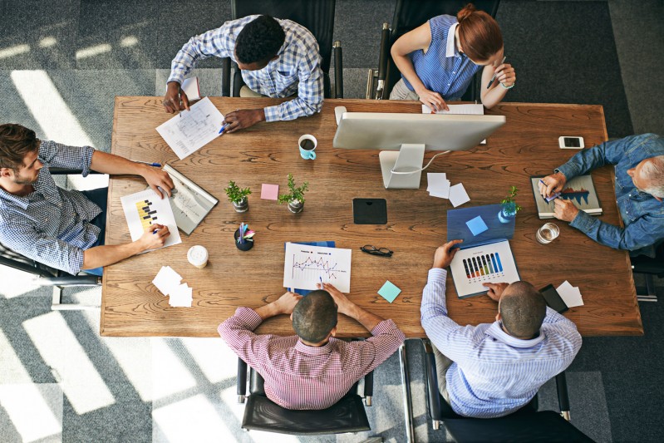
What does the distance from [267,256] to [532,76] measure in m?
2.55

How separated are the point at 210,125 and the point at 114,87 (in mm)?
1412

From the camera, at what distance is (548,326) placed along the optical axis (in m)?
1.87

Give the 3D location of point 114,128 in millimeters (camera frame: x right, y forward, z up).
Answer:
(-1009, 2129, 431)

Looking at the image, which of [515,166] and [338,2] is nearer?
[515,166]

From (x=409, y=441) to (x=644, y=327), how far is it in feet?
5.32

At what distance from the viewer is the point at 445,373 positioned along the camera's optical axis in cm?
212

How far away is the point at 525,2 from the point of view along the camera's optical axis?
3506 millimetres

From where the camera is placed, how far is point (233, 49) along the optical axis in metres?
2.21

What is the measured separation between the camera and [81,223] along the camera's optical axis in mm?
2152

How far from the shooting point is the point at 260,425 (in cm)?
162

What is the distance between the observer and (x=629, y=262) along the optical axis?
205 centimetres

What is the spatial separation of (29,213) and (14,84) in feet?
5.72

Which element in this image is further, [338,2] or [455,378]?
[338,2]

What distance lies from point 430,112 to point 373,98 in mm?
651

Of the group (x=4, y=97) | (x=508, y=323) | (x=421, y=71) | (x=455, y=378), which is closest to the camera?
(x=508, y=323)

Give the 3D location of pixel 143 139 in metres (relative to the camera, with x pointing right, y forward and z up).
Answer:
(-0.87, 2.11, 0.38)

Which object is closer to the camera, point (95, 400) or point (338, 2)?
point (95, 400)

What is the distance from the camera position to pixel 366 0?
3.44 meters

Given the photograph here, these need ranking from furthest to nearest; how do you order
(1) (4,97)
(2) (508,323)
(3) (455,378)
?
(1) (4,97)
(3) (455,378)
(2) (508,323)

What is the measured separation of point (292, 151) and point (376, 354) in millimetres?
978

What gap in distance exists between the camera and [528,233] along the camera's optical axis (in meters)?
2.08

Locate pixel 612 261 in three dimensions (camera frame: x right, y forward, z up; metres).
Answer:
(1.25, 2.06, -0.18)
